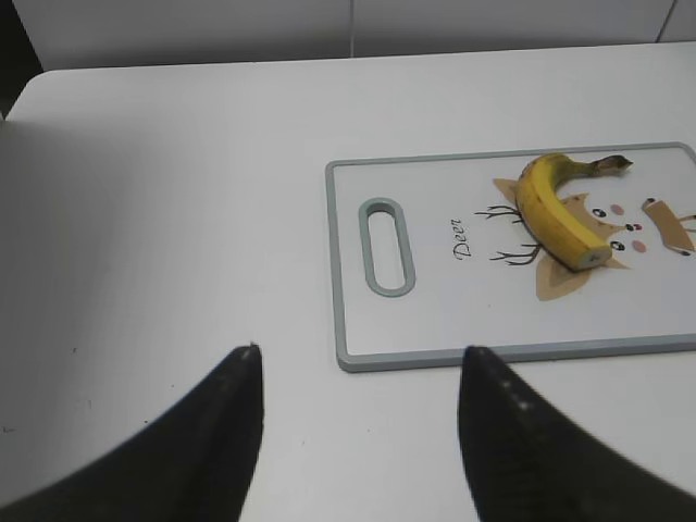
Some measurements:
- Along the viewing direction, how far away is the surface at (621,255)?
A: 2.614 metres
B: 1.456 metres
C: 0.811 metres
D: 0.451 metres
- D: 0.451 metres
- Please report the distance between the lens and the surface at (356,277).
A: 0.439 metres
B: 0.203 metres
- A: 0.439 metres
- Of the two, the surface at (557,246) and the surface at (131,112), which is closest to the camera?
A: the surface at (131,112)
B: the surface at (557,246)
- B: the surface at (557,246)
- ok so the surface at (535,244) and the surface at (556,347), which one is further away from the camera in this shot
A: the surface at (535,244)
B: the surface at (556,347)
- A: the surface at (535,244)
